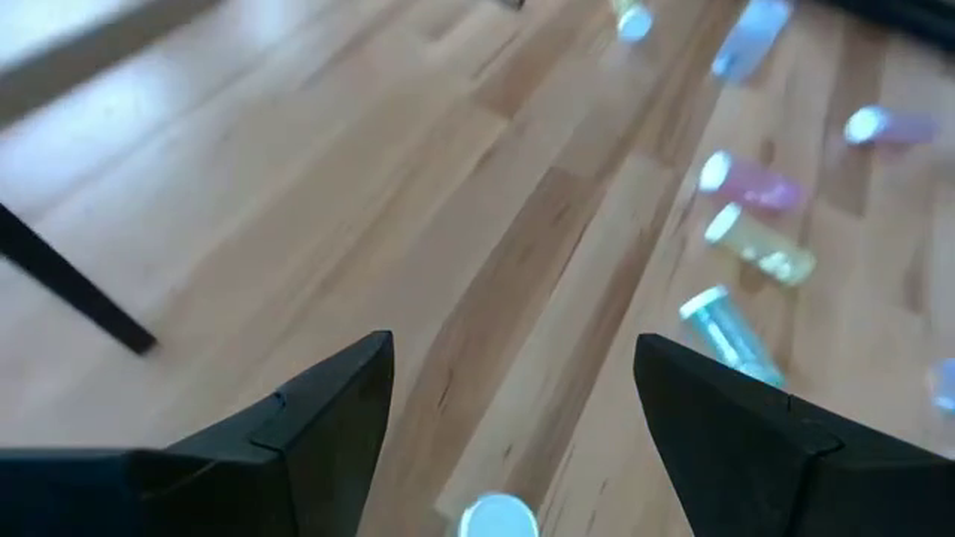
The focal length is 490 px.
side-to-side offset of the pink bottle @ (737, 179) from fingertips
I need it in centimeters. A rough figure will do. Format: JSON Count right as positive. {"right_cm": 17}
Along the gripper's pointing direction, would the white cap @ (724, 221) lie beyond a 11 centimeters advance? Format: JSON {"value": true}
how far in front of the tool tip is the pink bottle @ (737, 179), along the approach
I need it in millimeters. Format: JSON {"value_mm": 239}
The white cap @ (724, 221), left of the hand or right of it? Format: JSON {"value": "right"}
